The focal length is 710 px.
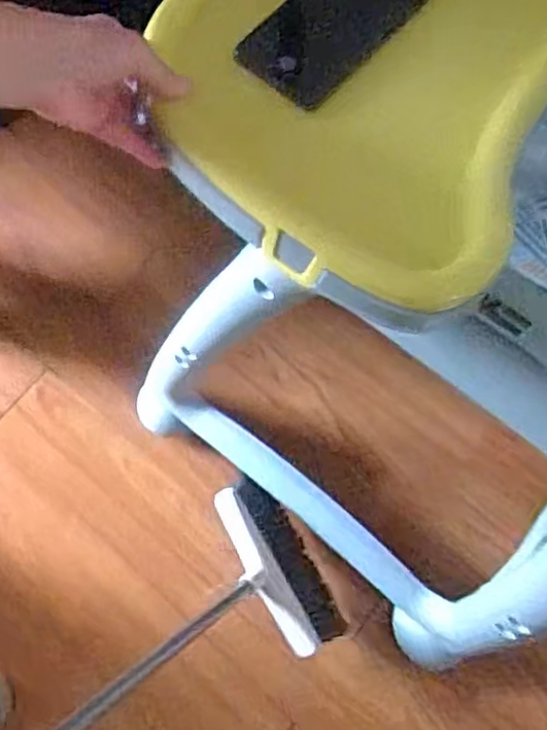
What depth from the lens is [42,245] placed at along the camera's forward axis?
47.08 inches

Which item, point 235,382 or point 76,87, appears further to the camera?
point 235,382

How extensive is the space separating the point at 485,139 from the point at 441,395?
694mm

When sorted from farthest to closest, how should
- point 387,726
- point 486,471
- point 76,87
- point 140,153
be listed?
point 486,471 → point 387,726 → point 140,153 → point 76,87

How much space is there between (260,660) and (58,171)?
0.833 meters

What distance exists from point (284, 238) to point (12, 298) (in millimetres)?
883

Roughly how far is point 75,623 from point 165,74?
0.857 meters

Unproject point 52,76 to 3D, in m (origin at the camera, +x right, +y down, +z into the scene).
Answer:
(-0.127, -0.166, 0.379)

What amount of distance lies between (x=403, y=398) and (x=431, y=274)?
0.730 meters

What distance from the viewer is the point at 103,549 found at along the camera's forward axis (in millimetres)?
1074

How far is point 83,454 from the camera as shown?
3.600 ft

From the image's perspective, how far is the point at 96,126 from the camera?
43.7 cm

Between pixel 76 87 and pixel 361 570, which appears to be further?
pixel 361 570

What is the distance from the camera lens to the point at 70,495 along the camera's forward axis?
1089 millimetres

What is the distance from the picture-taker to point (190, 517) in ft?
3.522

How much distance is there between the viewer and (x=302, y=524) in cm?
106.3

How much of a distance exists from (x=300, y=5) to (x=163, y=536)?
0.798 m

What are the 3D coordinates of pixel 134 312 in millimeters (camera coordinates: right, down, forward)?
(-246, -94, 1225)

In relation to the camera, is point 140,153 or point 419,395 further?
point 419,395

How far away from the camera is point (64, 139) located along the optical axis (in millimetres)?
1164

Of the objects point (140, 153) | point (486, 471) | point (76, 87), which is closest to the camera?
point (76, 87)

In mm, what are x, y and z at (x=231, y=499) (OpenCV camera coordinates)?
(-61, 177, 987)

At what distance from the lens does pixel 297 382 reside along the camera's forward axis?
1.182 metres
